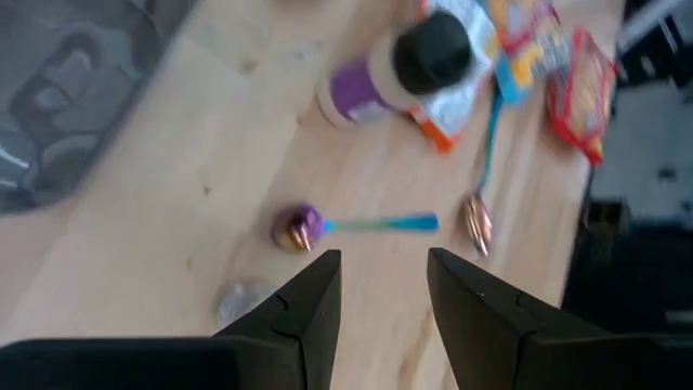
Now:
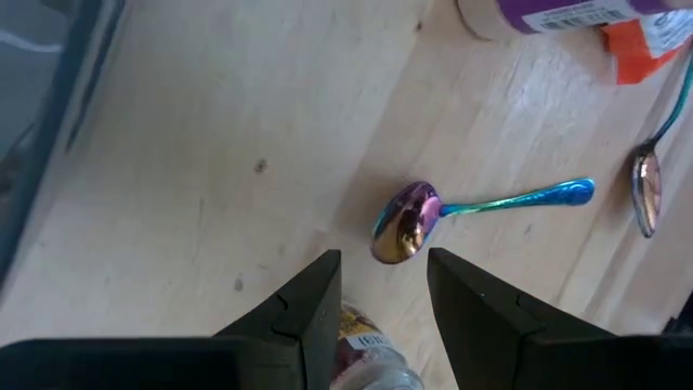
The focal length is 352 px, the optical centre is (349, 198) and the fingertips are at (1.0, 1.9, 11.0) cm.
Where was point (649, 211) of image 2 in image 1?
[484, 240]
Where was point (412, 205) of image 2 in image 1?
[306, 222]
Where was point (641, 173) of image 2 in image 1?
[474, 214]
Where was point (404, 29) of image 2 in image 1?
[288, 121]
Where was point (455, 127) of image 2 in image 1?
[329, 176]
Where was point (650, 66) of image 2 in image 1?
[447, 143]
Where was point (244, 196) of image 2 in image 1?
[196, 209]
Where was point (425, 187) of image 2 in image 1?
[313, 213]
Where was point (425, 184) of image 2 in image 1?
[312, 211]
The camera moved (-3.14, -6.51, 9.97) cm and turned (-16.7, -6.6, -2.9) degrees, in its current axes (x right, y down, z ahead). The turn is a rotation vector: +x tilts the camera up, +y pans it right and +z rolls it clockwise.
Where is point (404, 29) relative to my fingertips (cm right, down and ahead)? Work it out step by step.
Match in image 1: (288, 121)
Lens distortion: small
Without the rotation = (288, 121) rotated by (16.7, 6.6, 2.9) degrees = (332, 2)
Shift in x = 332 - 404 = -72 px
Pixels from centre = 332 - 349 = -17 px
Depth = (focal length · move right - pixels from centre · move ahead) / shift = (352 · (-3.14) - (-17) · 9.97) / (-72) = (-1105.28 - (-169.49)) / (-72) = -935.79 / (-72) = 13.0 cm
Right of the camera = (x - centre x) · depth / focal length = (404 - 349) · 13.0 / 352 = 2.0 cm
Down from the camera = (y - centre y) · depth / focal length = (29 - 198) · 13.0 / 352 = -6.2 cm
Offset = (right, down, depth) - fingertips = (2.0, -6.2, 13.0) - (1.0, 1.9, 11.0) = (1.0, -8.1, 2.0) cm
Would the fingertips close on that exact spot? no
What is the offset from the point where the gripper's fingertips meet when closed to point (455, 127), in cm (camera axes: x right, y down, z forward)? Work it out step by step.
Match in image 1: (329, 176)
Lens distortion: small
Without the rotation = (329, 176) rotated by (16.7, 6.6, 2.9) degrees = (374, 68)
Shift in x = 374 - 455 = -81 px
Pixels from centre = 374 - 349 = 25 px
Depth = (focal length · move right - pixels from centre · move ahead) / shift = (352 · (-3.14) - 25 · 9.97) / (-81) = (-1105.28 - 249.25) / (-81) = -1354.53 / (-81) = 16.7 cm
Right of the camera = (x - centre x) · depth / focal length = (455 - 349) · 16.7 / 352 = 5.0 cm
Down from the camera = (y - centre y) · depth / focal length = (127 - 198) · 16.7 / 352 = -3.4 cm
Offset = (right, down, depth) - fingertips = (5.0, -3.4, 16.7) - (1.0, 1.9, 11.0) = (4.0, -5.3, 5.7) cm
Would the fingertips close on that exact spot? no
